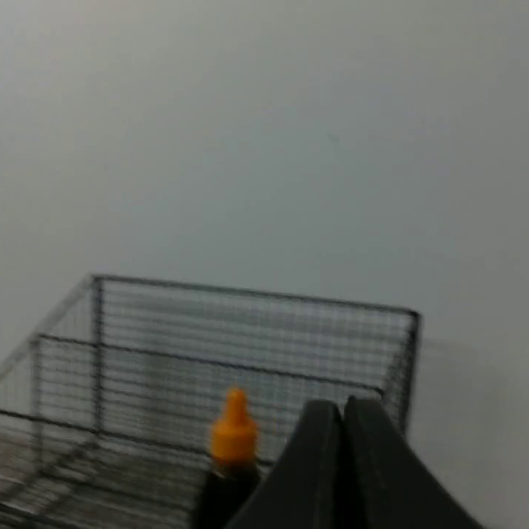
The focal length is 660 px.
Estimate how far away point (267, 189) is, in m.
0.683
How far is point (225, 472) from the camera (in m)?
0.460
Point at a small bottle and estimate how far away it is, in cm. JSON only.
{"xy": [231, 480], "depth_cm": 46.0}
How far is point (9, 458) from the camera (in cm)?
84.9
